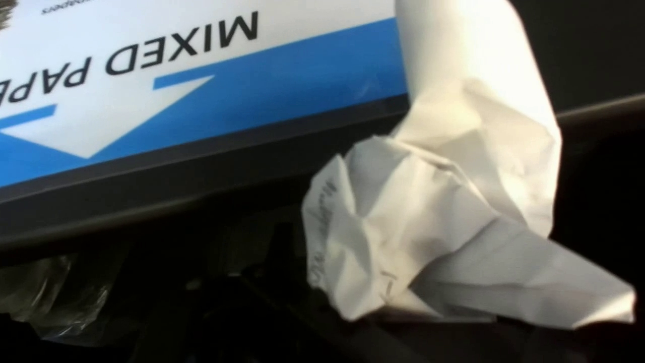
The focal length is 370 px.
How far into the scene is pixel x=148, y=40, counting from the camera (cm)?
16.7
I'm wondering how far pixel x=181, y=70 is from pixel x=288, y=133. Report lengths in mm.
61
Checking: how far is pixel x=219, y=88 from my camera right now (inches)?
5.7
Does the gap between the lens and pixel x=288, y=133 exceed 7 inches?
no
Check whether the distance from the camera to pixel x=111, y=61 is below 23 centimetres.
yes
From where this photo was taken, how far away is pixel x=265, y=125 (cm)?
13.1
